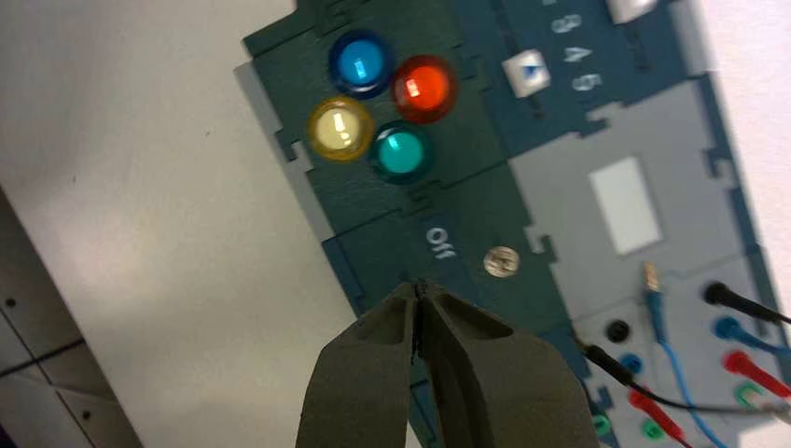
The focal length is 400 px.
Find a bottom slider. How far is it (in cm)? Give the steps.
Position in the image: (525, 74)
Edge pixels: (518, 53), (536, 91)
Span in pixels = sqrt((536 - 518)**2 + (91 - 53)**2) = 42 px
True span ~ 1.9 cm
Depth = focal length * true span / span in pixels = 400 * 1.9 / 42 = 18.1 cm
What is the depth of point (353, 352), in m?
0.082
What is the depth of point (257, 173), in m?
0.294
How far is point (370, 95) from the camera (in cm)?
19.7
